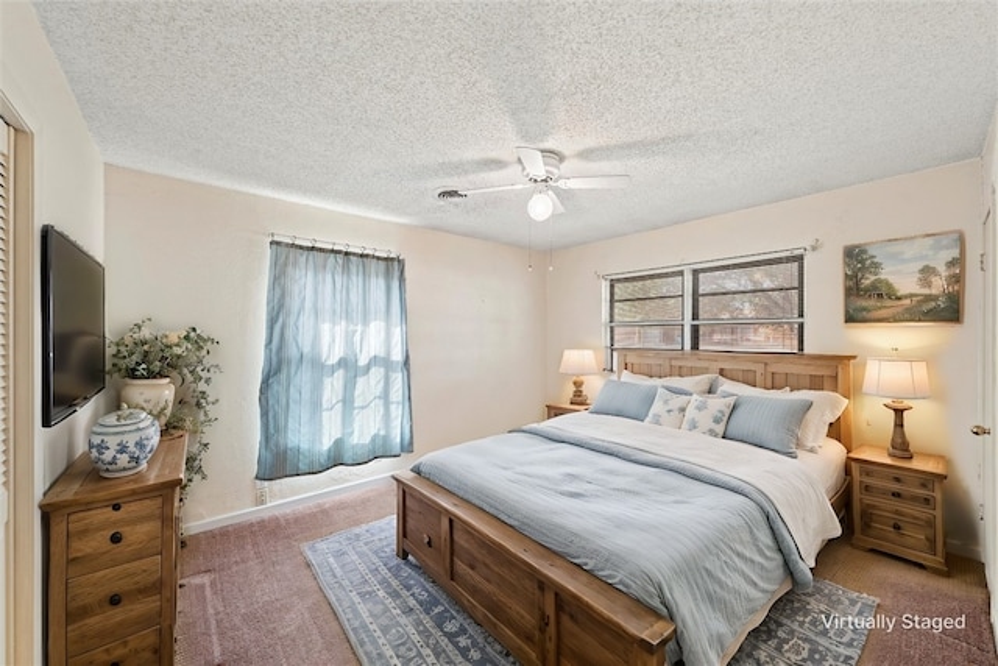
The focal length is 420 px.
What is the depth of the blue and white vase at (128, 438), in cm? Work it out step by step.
Edges: (88, 439), (159, 439)
True span ≈ 28.4 cm
Apparent span = 159 − 88 = 71 px
Distance from the camera = focal length × true span ÷ apparent span = 420 × 28.4 ÷ 71 = 168.0 cm
